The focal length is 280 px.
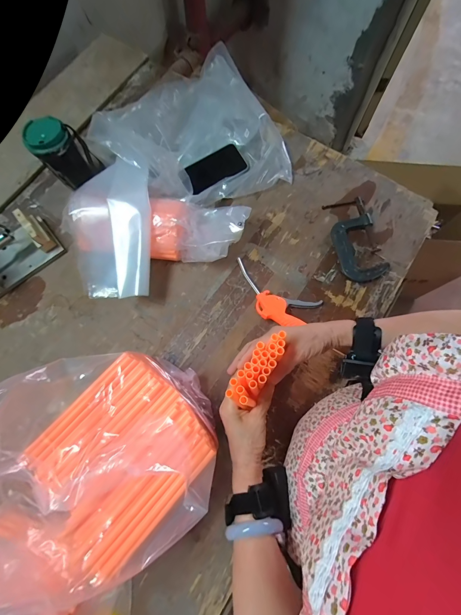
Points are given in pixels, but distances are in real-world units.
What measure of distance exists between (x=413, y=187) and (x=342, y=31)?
656mm

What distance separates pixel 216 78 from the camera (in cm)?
67.3

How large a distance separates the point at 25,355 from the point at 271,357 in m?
0.505

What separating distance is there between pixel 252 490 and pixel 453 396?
0.858 feet

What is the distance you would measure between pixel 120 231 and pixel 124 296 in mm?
124

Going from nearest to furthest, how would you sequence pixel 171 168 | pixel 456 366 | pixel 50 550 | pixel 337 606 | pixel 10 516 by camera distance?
1. pixel 337 606
2. pixel 456 366
3. pixel 50 550
4. pixel 10 516
5. pixel 171 168

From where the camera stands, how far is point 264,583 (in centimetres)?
29.0

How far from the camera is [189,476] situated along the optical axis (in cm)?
33.8

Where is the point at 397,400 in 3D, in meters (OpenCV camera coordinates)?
(0.136, 0.076, 0.227)

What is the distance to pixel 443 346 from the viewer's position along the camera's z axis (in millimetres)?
206

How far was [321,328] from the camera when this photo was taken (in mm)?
392

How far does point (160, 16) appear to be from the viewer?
1.015 metres

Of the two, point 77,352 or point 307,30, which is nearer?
point 77,352

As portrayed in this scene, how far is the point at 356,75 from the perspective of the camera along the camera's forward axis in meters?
1.166

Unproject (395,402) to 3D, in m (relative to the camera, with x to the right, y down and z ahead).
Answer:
(0.135, 0.078, 0.227)

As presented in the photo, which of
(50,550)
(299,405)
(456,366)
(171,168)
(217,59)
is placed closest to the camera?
(456,366)

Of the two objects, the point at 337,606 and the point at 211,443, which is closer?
the point at 337,606

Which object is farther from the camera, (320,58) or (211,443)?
(320,58)

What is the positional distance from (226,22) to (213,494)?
1796mm

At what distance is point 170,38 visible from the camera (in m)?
1.097

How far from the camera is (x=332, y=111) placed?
1.337 meters

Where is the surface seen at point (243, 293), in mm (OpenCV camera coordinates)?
(27, -29, 581)

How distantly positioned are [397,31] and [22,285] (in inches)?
60.46
